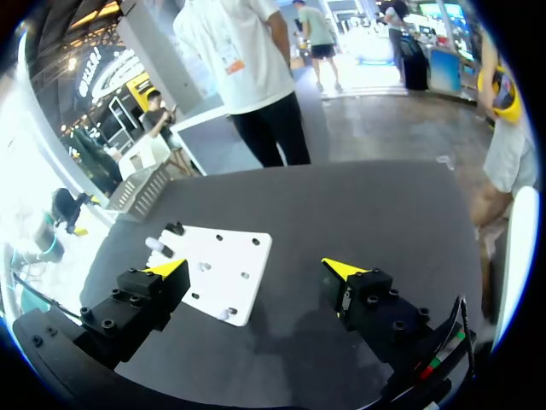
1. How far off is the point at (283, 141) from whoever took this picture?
0.880 metres
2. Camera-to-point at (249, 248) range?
0.298 metres
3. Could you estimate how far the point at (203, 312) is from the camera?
0.249 metres
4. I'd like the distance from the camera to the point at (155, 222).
0.479 metres
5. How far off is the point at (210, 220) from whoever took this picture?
0.392 metres
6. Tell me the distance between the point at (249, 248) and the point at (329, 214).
0.147 metres
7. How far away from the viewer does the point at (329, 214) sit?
0.288 metres
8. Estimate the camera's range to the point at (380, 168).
0.298 metres
